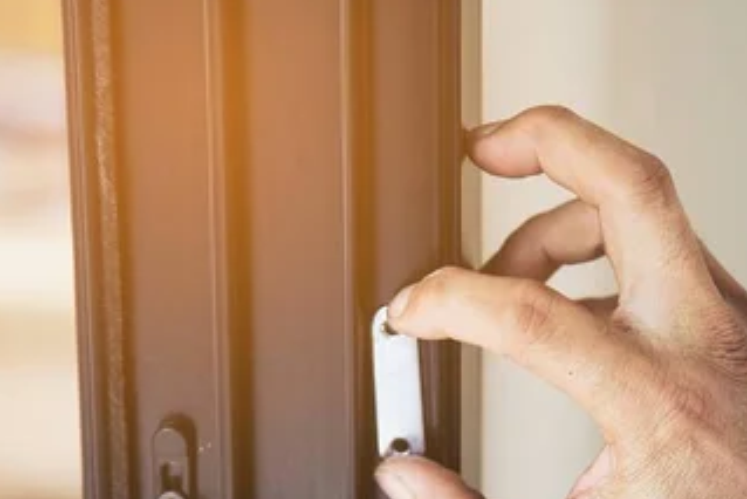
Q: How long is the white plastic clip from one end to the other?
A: 41 millimetres.
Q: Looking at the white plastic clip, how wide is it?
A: 13 millimetres.
